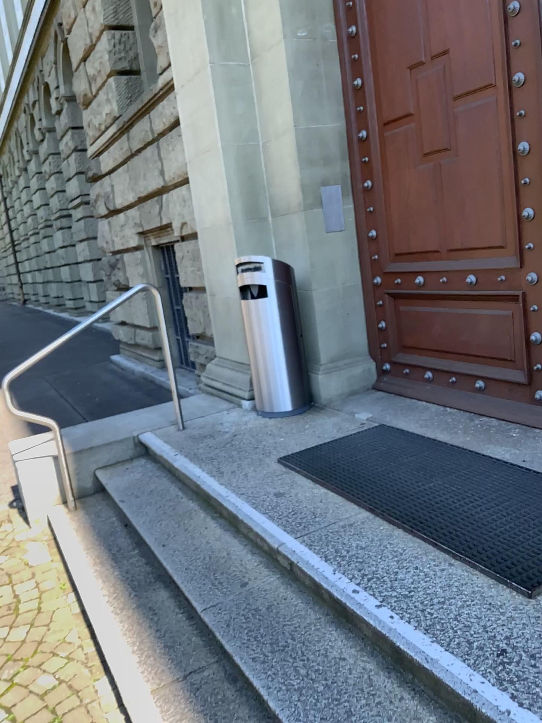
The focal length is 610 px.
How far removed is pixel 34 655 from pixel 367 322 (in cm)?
273

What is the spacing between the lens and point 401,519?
2.30 meters

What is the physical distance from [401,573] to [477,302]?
1.79m

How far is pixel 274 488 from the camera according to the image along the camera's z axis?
9.22 feet

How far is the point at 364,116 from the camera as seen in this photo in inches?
150

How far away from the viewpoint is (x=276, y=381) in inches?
152

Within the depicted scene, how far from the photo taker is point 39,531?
12.2 feet

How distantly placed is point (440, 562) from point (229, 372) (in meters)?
2.72

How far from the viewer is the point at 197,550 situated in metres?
2.66

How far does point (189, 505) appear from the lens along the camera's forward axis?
309cm

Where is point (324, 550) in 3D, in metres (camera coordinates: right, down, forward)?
(0.20, 0.72, 2.21)

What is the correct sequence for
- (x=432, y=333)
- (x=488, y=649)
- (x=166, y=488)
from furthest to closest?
(x=432, y=333) > (x=166, y=488) > (x=488, y=649)

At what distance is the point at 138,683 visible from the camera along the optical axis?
2.13 m

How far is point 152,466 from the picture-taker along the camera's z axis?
3.79m

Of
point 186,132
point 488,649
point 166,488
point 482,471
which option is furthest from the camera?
point 186,132

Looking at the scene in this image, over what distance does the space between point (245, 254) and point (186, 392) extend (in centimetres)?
122

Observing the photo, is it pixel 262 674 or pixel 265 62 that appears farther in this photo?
pixel 265 62

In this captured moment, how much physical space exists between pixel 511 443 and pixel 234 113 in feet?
8.93

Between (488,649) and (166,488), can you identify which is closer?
(488,649)

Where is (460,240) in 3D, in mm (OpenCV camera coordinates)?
(1043, -621, 3316)

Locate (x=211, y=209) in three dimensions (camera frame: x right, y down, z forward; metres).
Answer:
(-0.40, -1.01, 4.22)

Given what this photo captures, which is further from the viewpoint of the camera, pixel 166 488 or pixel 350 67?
pixel 350 67

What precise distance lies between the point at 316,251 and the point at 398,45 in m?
1.28
